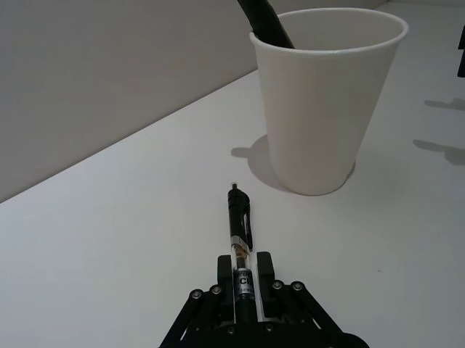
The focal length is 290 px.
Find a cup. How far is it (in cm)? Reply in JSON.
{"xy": [322, 86], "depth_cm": 15.0}
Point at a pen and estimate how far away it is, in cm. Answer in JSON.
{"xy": [237, 199], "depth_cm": 20.9}
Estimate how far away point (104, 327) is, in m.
0.162
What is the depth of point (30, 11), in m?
0.210
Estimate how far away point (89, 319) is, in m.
0.165
